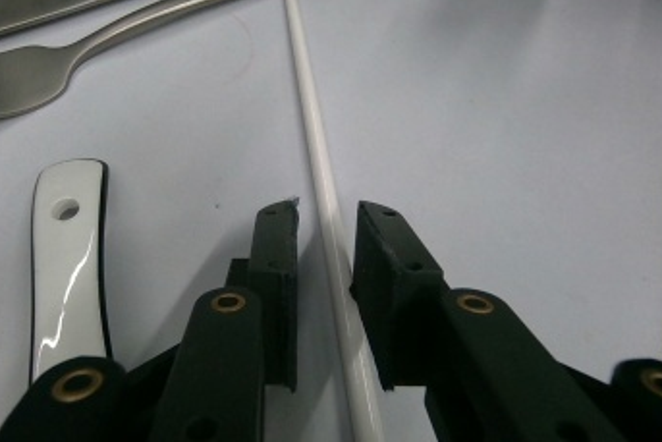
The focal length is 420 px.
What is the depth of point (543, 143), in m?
0.142
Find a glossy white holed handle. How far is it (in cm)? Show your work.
Location: (72, 336)
Edges: (33, 271), (101, 271)
Apparent span = 101 − 33 = 68 px
Actual span ≈ 1.4 cm
Distance = focal length × actual span ÷ apparent span = 420 × 1.4 ÷ 68 = 8.6 cm
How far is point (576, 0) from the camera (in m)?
0.177
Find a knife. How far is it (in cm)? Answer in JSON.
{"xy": [20, 2], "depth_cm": 13.3}
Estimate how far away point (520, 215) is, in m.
0.129
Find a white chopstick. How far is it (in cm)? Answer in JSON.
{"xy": [359, 369], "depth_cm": 10.4}
